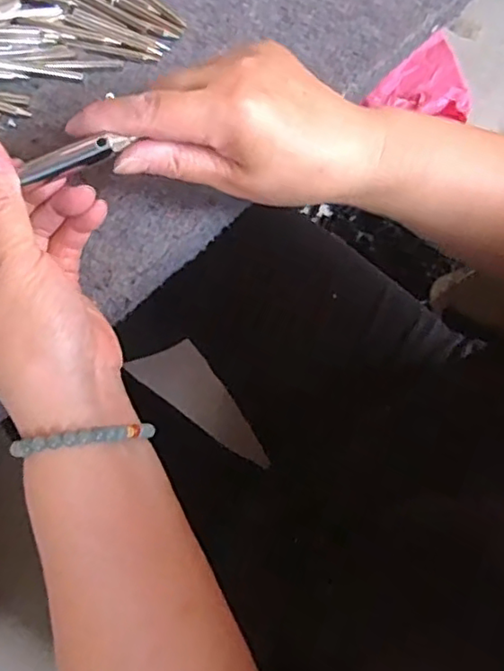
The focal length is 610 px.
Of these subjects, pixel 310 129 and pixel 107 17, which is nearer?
pixel 310 129

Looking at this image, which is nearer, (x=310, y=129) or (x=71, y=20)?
(x=310, y=129)

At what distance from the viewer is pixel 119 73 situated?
0.340 meters

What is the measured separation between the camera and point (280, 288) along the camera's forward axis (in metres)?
0.556

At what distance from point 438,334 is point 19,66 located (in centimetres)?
38.3

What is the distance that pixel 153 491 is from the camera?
259mm

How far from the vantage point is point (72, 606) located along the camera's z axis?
0.245 m

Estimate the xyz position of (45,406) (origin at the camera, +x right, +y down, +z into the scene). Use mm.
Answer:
(-79, 26, 230)

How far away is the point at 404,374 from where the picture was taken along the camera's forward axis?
539 millimetres

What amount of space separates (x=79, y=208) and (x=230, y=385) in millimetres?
332

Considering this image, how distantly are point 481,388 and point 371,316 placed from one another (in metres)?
0.101

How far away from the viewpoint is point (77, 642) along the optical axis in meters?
0.245

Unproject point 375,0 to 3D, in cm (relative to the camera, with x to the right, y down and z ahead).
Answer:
(8.1, -22.2, 38.9)

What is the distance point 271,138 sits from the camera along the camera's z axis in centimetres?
25.5

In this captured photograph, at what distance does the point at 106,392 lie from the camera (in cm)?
24.8

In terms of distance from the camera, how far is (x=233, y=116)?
9.62 inches

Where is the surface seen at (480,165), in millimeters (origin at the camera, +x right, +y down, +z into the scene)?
(111, -85, 308)

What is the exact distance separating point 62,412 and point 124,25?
24.7 cm

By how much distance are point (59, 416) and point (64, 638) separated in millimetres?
87

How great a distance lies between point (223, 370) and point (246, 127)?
0.347 metres
